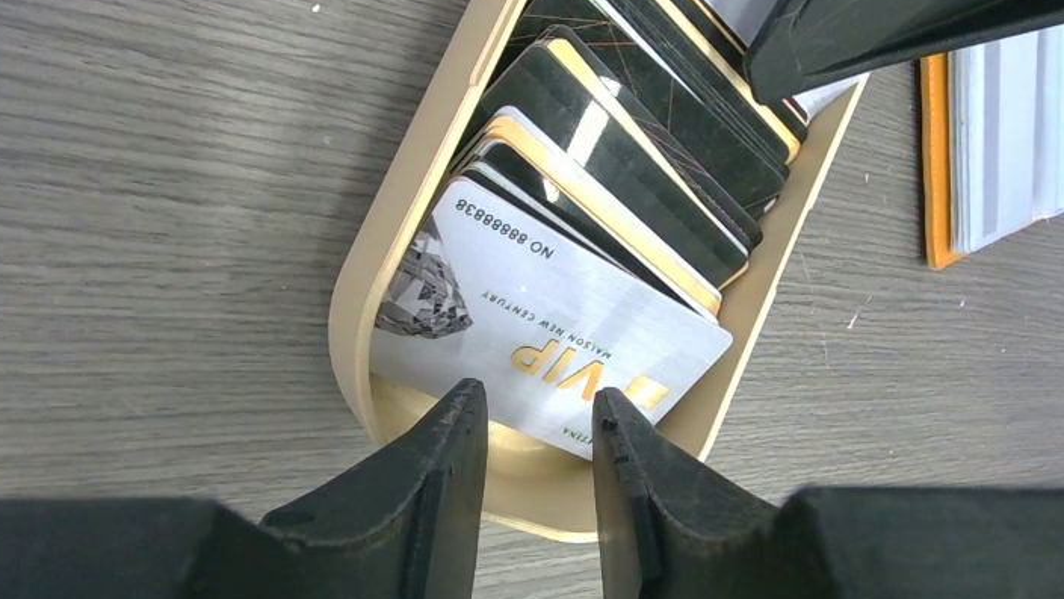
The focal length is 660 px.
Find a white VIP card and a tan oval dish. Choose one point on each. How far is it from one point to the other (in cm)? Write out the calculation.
White VIP card: at (513, 312), depth ≈ 15.5 cm
Tan oval dish: at (540, 478), depth ≈ 17.5 cm
Gap in the image plane ≈ 4.5 cm
Depth gap = 17.5 − 15.5 = 2.0 cm
Total distance = √(gap in the image plane² + depth gap²) = √(4.5² + 2.0²) = 4.9 cm
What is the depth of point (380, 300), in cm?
13.1
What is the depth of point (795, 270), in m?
0.24
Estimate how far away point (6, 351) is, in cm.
13.6
